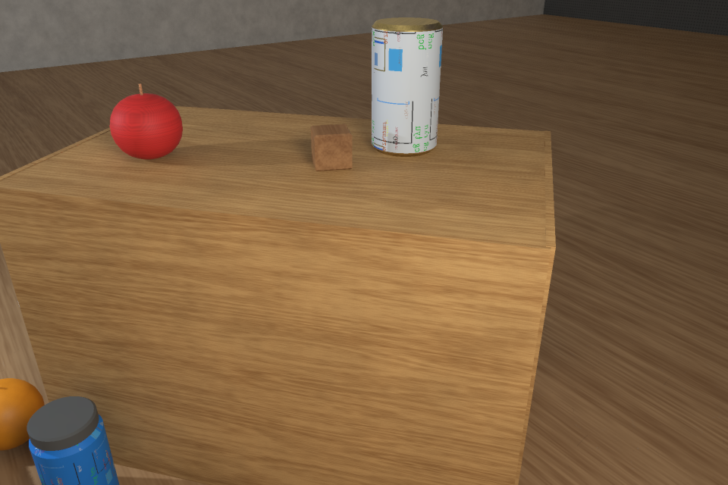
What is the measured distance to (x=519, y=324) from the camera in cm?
45.2

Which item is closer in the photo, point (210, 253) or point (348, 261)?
point (348, 261)

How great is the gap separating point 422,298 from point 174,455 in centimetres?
33.5

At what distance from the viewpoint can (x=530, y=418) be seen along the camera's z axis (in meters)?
0.714

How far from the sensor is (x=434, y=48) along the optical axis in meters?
0.554

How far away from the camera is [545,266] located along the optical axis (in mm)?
426

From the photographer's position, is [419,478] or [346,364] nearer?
[346,364]

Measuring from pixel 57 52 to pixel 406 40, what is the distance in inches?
100.92

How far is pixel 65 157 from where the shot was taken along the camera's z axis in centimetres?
59.6

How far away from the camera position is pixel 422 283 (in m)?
0.458

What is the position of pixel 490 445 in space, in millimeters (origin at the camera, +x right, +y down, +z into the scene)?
(106, 171, 511)

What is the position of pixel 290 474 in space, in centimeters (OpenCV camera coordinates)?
(-7.2, 22.5, 59.0)

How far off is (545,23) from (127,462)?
12.771ft

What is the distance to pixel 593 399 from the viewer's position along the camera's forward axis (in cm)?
74.3

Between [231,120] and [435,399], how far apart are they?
1.325 feet

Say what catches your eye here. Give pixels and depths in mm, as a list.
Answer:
- can (406, 85): 560 mm

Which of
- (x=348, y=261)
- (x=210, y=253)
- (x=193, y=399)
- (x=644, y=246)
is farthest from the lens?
(x=644, y=246)

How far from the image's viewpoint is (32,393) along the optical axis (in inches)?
26.35
